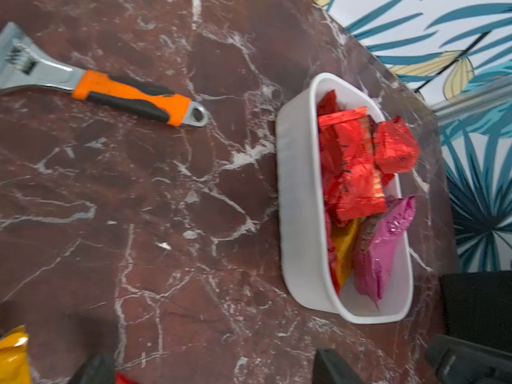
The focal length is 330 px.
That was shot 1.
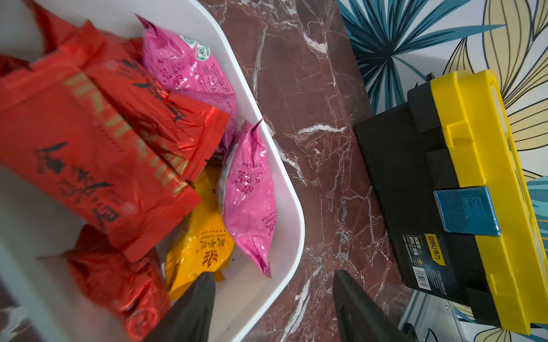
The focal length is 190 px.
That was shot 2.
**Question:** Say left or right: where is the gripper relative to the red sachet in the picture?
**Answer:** Right.

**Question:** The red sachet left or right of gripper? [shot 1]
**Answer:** Right.

